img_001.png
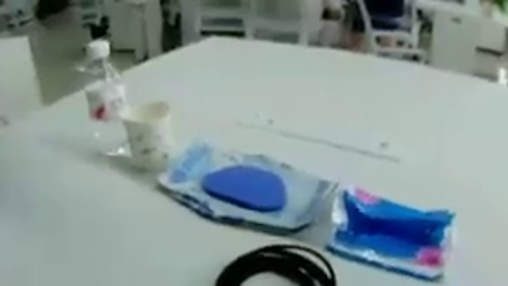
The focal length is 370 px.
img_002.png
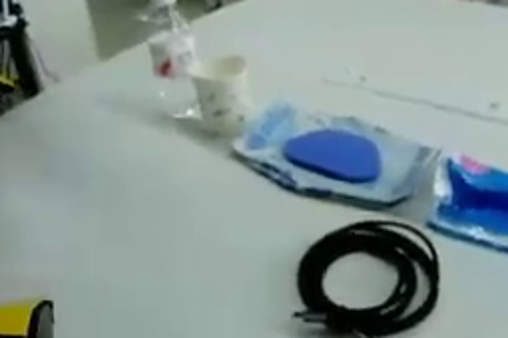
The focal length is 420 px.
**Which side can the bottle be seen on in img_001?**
left

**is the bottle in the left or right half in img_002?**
left

